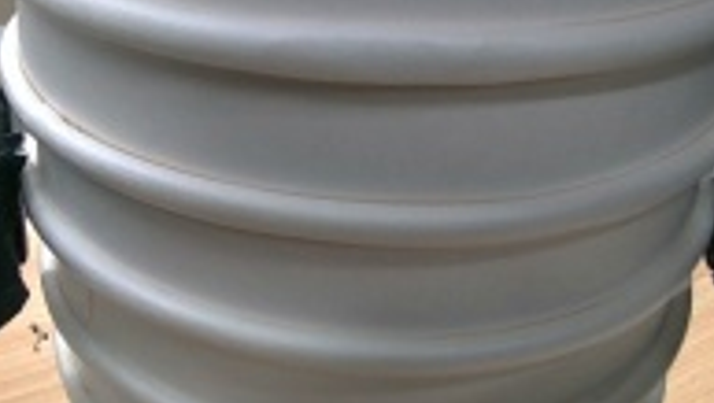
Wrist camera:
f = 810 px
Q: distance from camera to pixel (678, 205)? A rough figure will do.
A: 7 centimeters
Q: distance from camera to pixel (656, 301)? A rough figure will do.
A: 7 centimeters
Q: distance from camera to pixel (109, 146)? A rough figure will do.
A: 6 centimeters
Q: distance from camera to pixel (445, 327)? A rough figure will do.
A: 6 centimeters
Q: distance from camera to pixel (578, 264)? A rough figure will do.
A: 7 centimeters
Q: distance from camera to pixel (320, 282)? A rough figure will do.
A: 6 centimeters
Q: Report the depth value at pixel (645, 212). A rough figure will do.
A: 7 centimeters
